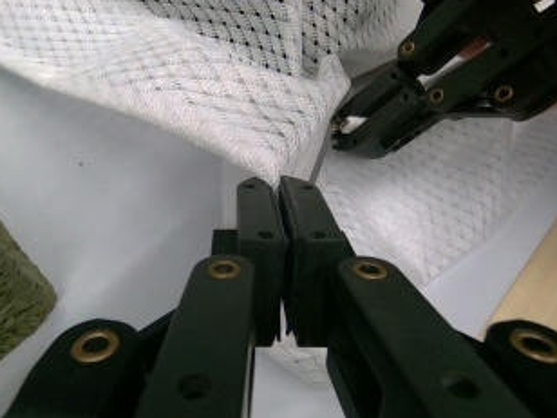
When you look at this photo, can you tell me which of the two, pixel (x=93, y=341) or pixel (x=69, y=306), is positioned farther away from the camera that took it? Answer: Pixel (x=69, y=306) is further away.
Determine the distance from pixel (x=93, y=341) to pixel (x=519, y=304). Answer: That's roughly 21.2 cm.
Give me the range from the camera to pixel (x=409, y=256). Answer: Approximately 18.2 cm.
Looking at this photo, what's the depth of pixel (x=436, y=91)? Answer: The depth is 14.7 cm.
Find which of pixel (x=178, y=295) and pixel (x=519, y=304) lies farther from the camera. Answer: The more distant is pixel (x=519, y=304).
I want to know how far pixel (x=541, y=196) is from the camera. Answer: Roughly 21.9 cm from the viewpoint.
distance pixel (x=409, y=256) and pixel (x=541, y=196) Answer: 9.3 cm
